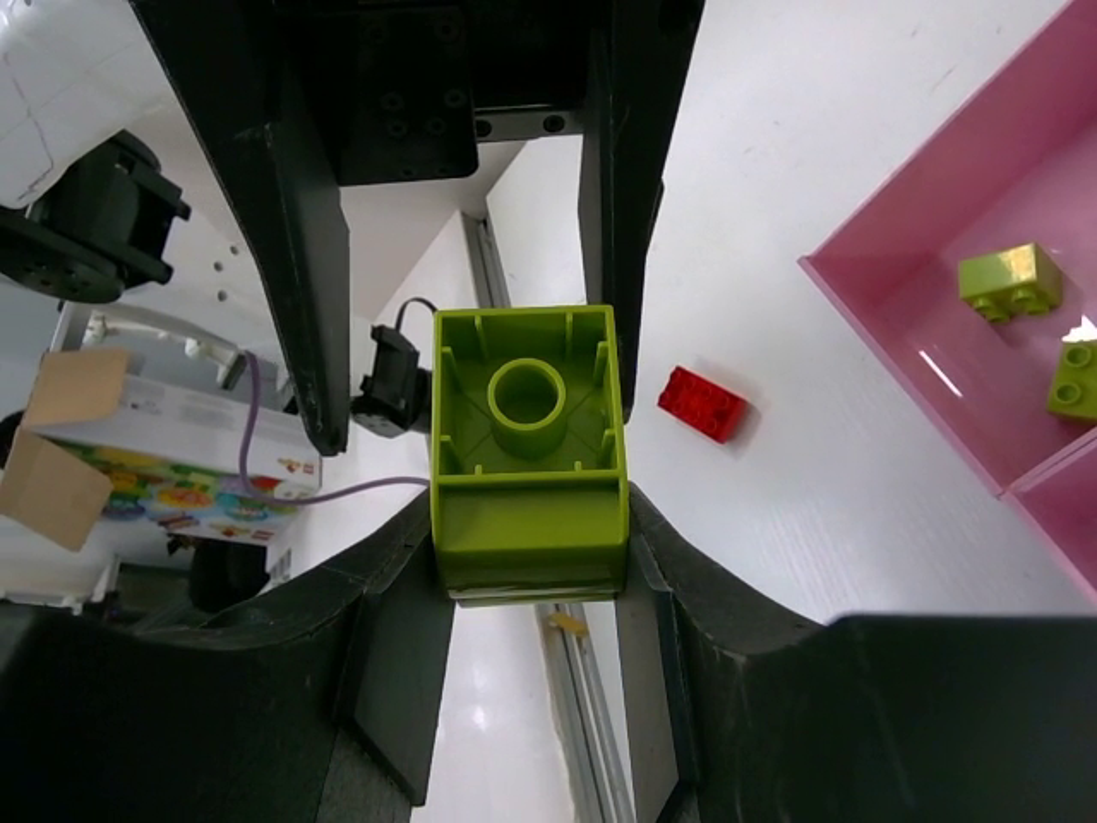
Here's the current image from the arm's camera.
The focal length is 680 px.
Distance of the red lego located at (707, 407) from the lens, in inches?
17.0

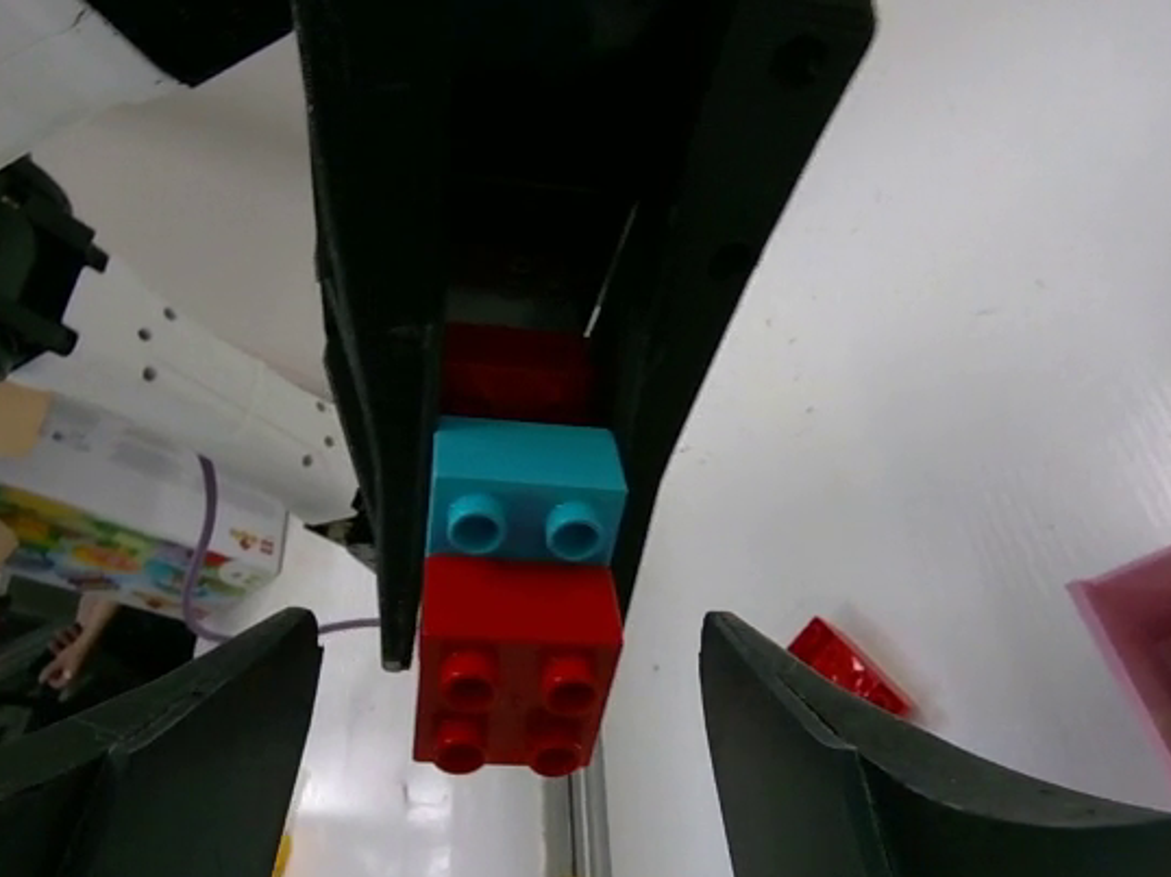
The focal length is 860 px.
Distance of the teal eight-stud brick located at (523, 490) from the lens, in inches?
5.4

